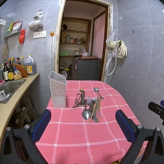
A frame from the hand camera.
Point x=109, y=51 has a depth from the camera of 38 in.
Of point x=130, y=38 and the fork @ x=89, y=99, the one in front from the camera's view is the fork @ x=89, y=99.
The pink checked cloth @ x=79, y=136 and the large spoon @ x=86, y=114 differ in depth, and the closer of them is the pink checked cloth.
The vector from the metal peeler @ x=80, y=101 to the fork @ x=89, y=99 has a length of 2 in.
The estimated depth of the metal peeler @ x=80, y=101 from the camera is 18 in.
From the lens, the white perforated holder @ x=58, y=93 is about 14 in away.
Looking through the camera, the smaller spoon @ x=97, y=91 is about 22 in away.
